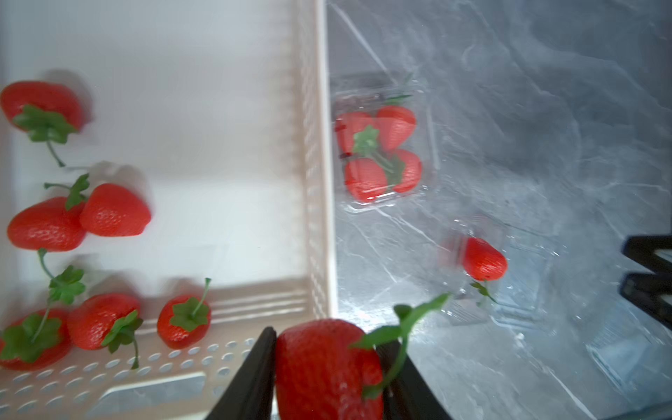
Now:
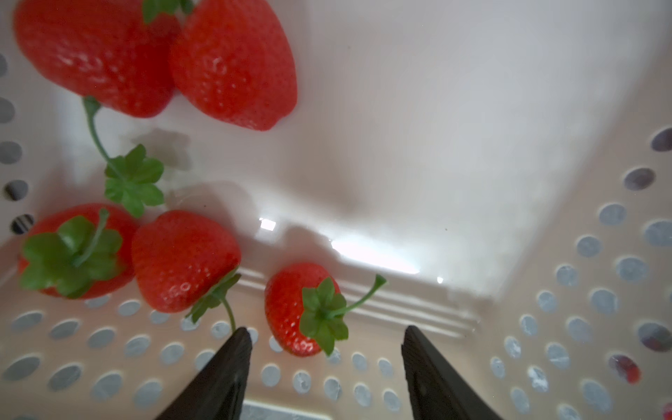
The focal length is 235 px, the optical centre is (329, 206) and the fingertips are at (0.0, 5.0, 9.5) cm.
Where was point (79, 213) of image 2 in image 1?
[34, 314]
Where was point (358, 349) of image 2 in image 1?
[233, 339]
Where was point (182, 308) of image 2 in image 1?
[100, 346]
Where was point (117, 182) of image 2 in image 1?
[56, 289]
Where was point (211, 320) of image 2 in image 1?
[126, 357]
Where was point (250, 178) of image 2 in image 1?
[138, 262]
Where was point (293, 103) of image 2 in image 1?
[149, 216]
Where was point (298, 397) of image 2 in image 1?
[182, 370]
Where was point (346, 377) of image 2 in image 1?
[219, 353]
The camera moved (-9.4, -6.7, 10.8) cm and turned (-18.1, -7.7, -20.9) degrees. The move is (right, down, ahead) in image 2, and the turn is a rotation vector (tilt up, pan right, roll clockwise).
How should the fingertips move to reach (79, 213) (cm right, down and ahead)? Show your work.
Match in image 1: (34, 314)
Lens distortion: small, but non-square pixels can throw off triangulation
Estimated depth: about 10.1 cm
Right of the camera = (x - centre x) * depth / focal length = (79 - 329) * 10.1 / 235 = -10.7 cm
Down from the camera = (y - centre y) * depth / focal length = (213 - 206) * 10.1 / 235 = 0.3 cm
Offset = (right, down, depth) - fingertips = (-10.7, 0.3, 10.1) - (0.0, 5.0, 9.5) = (-10.7, -4.7, 0.6) cm
Between the fingers? no
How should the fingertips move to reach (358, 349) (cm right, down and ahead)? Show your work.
Match in image 1: (233, 339)
Lens distortion: small
With the camera's turn undone = (233, 339) rotated by (18.1, 7.7, 20.9) degrees = (252, 220)
Shift in y = 220 - 349 = -129 px
Pixels from centre = 220 - 206 = 14 px
Depth = (focal length * move down - pixels from centre * move ahead) / shift = (235 * (-6.7) - 14 * 10.8) / (-129) = (-1574.5 - 151.2) / (-129) = -1725.7 / (-129) = 13.4 cm
Right of the camera: about 1.7 cm
Down from the camera: about 7.7 cm
Offset = (right, down, depth) - fingertips = (1.7, 7.7, 13.4) - (0.0, 5.0, 9.5) = (1.7, 2.7, 3.9) cm
Between the fingers? no
